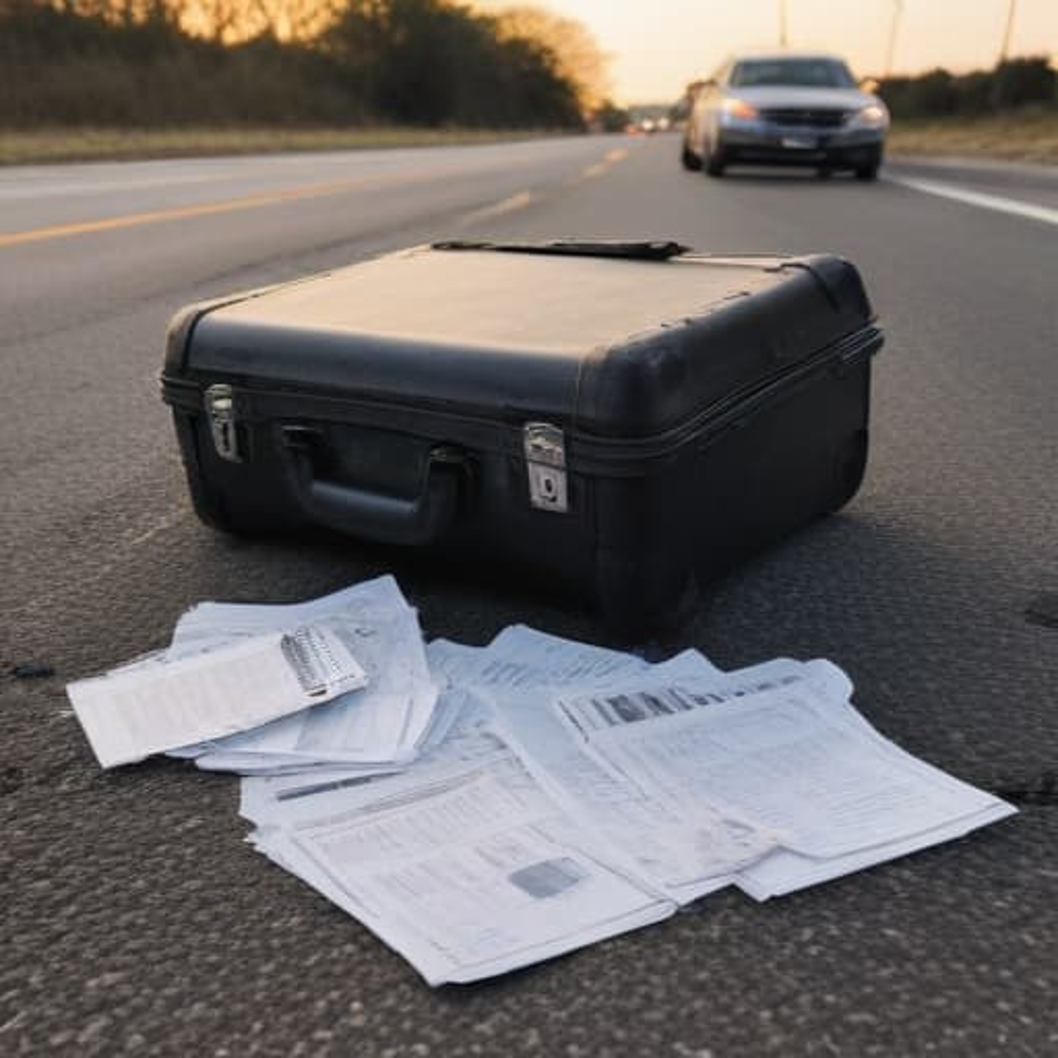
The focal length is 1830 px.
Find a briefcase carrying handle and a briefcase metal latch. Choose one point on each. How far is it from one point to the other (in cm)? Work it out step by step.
Briefcase carrying handle: at (370, 503), depth ≈ 135.6 cm
Briefcase metal latch: at (546, 465), depth ≈ 127.0 cm
Offset in the image plane ≈ 13.1 cm
Depth offset = 135.6 − 127.0 = 8.6 cm
Total distance = √(offset in the image plane² + depth offset²) = √(13.1² + 8.6²) = 15.7 cm
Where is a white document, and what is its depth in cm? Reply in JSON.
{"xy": [778, 765], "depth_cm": 112.1}
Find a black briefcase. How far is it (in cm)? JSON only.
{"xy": [536, 410], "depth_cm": 126.2}
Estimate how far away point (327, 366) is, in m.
1.363
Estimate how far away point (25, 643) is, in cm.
131.2
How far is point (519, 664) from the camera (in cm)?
124.9
